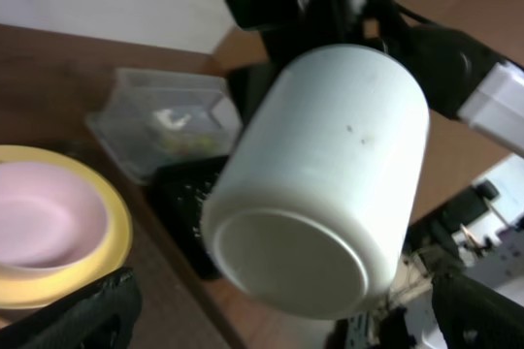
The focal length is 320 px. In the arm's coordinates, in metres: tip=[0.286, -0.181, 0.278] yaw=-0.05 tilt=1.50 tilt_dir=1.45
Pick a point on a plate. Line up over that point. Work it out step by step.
Plate: at (0, 292)
Going straight down, the gripper lands at: (280, 286)
Error right in the picture ≈ -0.079 m
Error up in the picture ≈ 0.108 m
Picture right, in the arm's axes = (cos(yaw), sin(yaw)) = (cos(-0.05), sin(-0.05)) = (0.999, -0.050)
Picture up, in the arm's axes = (-sin(yaw), cos(yaw)) = (0.050, 0.999)
Move = error right · picture right + error up · picture up = -0.079 · (0.999, -0.050) + 0.108 · (0.050, 0.999) = (-0.074, 0.112) m
Target = tip + move = (0.286, -0.181) + (-0.074, 0.112) = (0.212, -0.069) m
Distance to move = √((-0.074)² + 0.112²) = 0.134 m
Lined up to begin with (within 0.02 m)? 0.134 ≥ 0.02, so no
